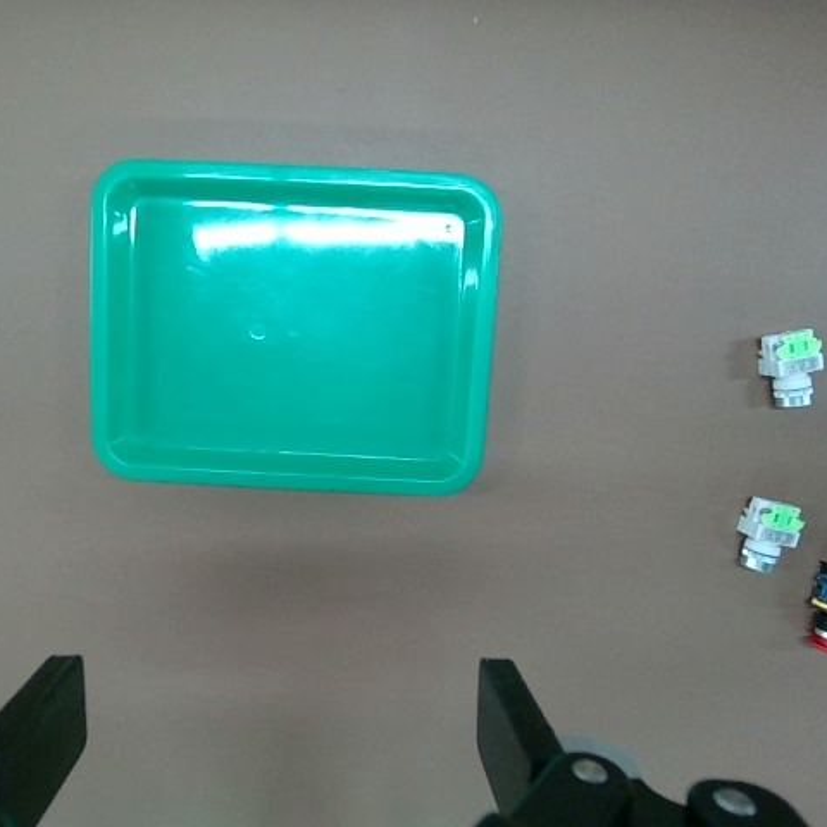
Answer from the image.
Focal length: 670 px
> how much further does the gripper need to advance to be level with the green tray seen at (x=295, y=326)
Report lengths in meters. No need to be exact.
0.42
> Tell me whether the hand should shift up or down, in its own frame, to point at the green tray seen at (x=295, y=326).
up
